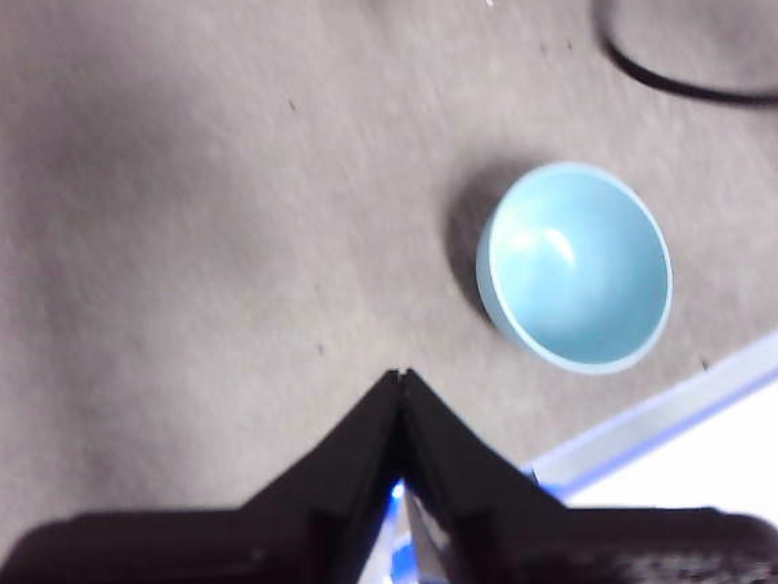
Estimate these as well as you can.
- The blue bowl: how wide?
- ~4.6 in.
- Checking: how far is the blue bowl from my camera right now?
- ~15.7 in.
